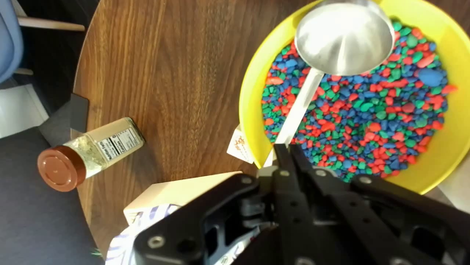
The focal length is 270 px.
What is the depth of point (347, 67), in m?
0.205
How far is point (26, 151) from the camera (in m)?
1.230
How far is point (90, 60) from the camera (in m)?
0.331
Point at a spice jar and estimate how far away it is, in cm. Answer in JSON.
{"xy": [72, 161], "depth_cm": 25.0}
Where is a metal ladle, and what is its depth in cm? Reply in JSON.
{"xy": [345, 33], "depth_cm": 19.3}
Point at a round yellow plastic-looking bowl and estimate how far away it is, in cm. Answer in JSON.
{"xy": [416, 13], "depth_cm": 18.7}
